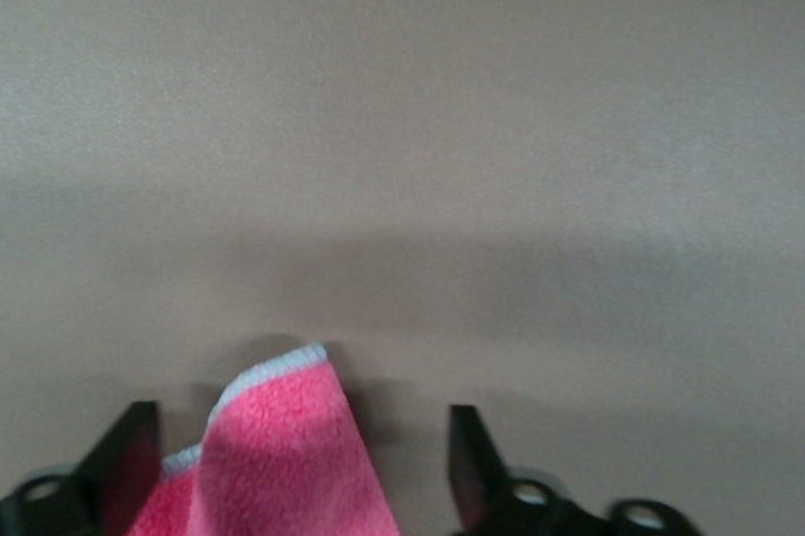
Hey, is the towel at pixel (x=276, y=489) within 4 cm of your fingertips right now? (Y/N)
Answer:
Y
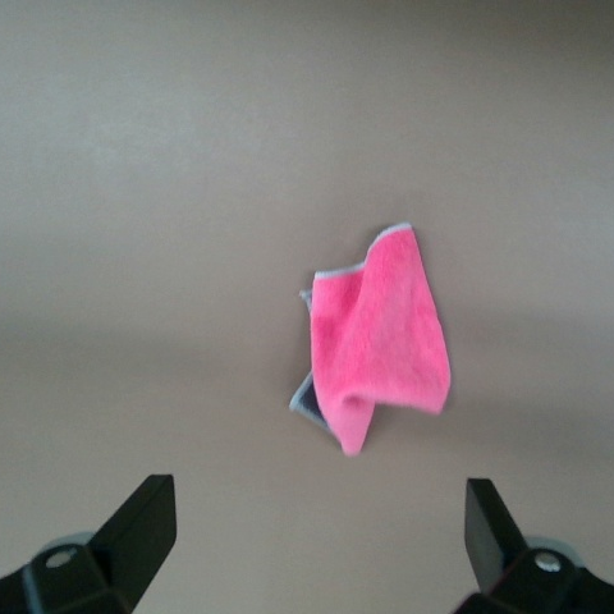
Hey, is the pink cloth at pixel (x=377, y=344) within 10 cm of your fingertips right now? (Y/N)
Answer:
N
